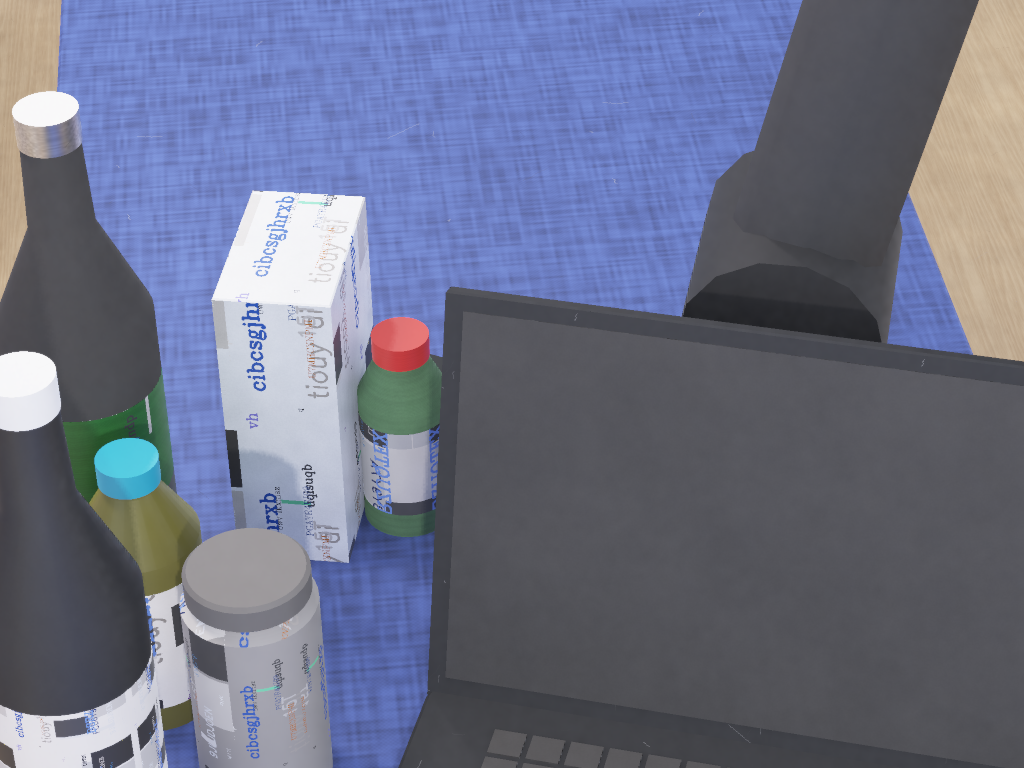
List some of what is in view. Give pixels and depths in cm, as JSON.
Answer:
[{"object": "box", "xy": [296, 366], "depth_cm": 138.1}]

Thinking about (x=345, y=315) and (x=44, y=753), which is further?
(x=345, y=315)

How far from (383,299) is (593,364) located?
38.5 cm

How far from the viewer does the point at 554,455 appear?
1.301 metres

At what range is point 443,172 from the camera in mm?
1755

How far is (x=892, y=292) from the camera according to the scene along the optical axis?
135.6 centimetres

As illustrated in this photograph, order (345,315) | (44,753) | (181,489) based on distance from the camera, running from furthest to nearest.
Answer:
(181,489) → (345,315) → (44,753)

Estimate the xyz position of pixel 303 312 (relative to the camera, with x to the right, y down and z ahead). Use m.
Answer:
(-0.103, -0.035, 1.359)

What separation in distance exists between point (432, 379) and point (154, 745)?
299mm

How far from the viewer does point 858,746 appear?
1.316 metres

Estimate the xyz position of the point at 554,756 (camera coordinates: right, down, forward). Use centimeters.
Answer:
(2.0, 17.8, 132.3)

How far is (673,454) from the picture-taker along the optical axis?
1286mm

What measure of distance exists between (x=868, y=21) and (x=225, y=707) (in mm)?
426

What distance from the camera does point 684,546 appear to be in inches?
51.23

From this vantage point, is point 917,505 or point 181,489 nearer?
point 917,505

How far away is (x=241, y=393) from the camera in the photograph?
1396 millimetres

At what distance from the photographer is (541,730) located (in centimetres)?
133.8

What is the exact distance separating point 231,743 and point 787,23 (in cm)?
80.8
